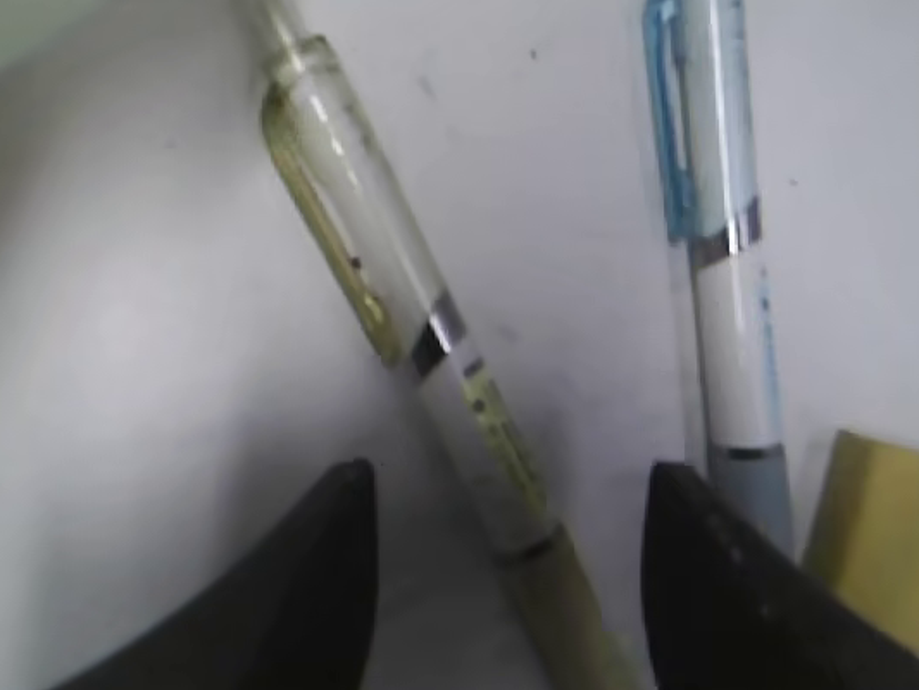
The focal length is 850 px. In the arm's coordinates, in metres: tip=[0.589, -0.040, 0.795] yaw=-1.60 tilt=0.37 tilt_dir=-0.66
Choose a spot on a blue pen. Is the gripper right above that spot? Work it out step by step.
Blue pen: pixel (719, 283)
Going straight down, the gripper lands at: (482, 503)
Gap right in the image: about 0.043 m
Gap up in the image: about 0.036 m
Image right, in the arm's axes = (cos(yaw), sin(yaw)) = (cos(-1.60), sin(-1.60)) = (-0.029, -1.000)
Image up, in the arm's axes = (-sin(yaw), cos(yaw)) = (1.000, -0.029)
Move = gap right * image right + gap up * image up = 0.043 * (-0.029, -1.000) + 0.036 * (1.000, -0.029) = (0.035, -0.044) m
New position = tip + move = (0.589, -0.040) + (0.035, -0.044) = (0.624, -0.084) m
Length of the move = sqrt(0.035^2 + (-0.044)^2) = 0.056 m
Lined up (within 0.02 m)? 0.056 >= 0.02, so no
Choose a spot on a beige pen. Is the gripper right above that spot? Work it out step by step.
Beige pen: pixel (442, 382)
Going straight down, the gripper lands at: (482, 503)
Gap right in the image: about -0.007 m
Gap up in the image: about 0.021 m
Image right, in the arm's axes = (cos(yaw), sin(yaw)) = (cos(-1.60), sin(-1.60)) = (-0.029, -1.000)
Image up, in the arm's axes = (-sin(yaw), cos(yaw)) = (1.000, -0.029)
Move = gap right * image right + gap up * image up = -0.007 * (-0.029, -1.000) + 0.021 * (1.000, -0.029) = (0.021, 0.006) m
New position = tip + move = (0.589, -0.040) + (0.021, 0.006) = (0.610, -0.034) m
Length of the move = sqrt(0.021^2 + 0.006^2) = 0.022 m
Lined up (within 0.02 m)? 0.022 >= 0.02, so no
